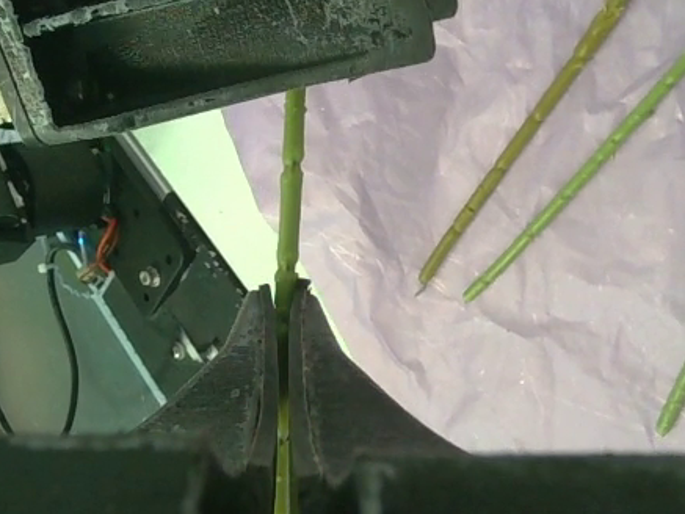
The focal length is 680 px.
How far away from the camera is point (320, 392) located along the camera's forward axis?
9.0 centimetres

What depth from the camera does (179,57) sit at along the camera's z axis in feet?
0.455

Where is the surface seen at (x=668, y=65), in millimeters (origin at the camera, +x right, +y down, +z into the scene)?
(114, -68, 242)

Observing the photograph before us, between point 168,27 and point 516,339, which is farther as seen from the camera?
point 516,339

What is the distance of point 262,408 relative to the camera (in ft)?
0.278

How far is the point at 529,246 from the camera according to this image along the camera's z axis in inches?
11.38

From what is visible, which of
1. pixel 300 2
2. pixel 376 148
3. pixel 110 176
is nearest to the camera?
pixel 300 2

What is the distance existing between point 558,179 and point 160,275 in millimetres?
260

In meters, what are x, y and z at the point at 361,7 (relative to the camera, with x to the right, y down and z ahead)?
(0.004, -0.049, 0.130)

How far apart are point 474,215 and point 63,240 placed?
1.106 ft

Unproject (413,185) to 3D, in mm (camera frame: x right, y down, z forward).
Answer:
(31, -33, 308)

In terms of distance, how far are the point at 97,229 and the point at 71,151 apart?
60 mm

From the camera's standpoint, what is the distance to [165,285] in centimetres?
42.9

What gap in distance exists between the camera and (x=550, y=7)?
259 millimetres

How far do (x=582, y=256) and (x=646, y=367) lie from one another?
48mm

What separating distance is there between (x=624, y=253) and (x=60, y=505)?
0.869ft

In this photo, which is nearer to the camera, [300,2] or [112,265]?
[300,2]

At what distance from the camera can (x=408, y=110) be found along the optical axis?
29.8cm

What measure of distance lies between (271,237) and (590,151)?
6.95 inches

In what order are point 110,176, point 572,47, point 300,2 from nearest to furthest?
point 300,2 → point 572,47 → point 110,176

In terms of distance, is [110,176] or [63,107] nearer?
[63,107]

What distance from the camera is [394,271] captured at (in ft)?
1.064

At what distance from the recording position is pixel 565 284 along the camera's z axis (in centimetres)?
28.3
